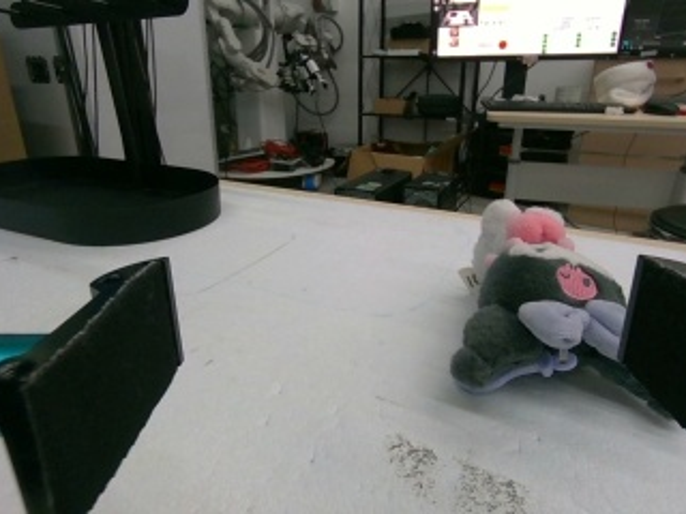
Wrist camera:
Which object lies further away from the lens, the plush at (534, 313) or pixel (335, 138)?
Pixel (335, 138).

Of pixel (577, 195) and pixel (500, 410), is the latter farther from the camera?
Nope.

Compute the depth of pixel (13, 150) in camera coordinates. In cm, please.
~175.0 centimeters.

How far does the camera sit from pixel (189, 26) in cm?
~214.8 centimeters.

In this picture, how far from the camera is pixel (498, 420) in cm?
~18.6 centimeters.

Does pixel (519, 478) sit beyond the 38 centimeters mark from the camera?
Nope.

